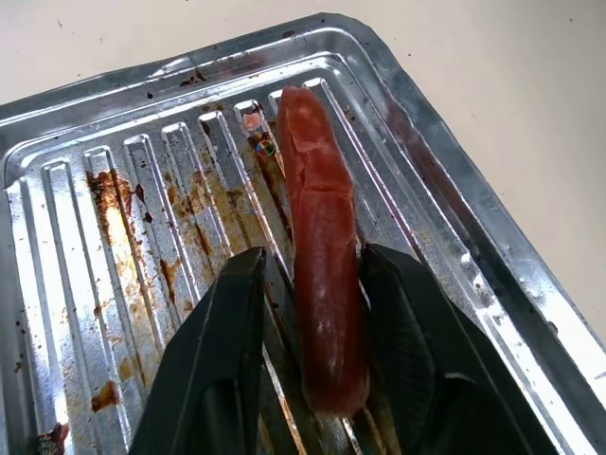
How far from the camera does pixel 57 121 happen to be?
0.13 metres

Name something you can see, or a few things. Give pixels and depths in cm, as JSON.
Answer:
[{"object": "sausage", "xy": [322, 284], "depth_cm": 8.8}]

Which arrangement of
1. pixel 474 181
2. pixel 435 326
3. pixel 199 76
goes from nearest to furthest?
1. pixel 435 326
2. pixel 474 181
3. pixel 199 76

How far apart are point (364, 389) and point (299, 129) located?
71 mm

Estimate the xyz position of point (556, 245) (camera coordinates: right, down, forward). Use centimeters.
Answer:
(8.4, 0.6, 11.9)

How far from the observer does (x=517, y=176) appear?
12.9cm

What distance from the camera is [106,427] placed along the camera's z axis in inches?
3.69

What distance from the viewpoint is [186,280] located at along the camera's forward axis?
4.33 inches

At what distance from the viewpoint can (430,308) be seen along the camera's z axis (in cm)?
6.9

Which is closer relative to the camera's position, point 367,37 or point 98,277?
point 98,277

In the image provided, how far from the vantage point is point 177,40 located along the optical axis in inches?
6.25

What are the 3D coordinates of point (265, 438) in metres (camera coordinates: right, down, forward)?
(-0.008, 0.052, 0.090)

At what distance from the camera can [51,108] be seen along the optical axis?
0.411 ft

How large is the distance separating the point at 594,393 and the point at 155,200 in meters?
0.13

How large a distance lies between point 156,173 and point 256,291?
67mm

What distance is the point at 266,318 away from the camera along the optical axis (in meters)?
0.10

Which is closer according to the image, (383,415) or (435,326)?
(435,326)

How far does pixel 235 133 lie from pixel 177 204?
0.03 m
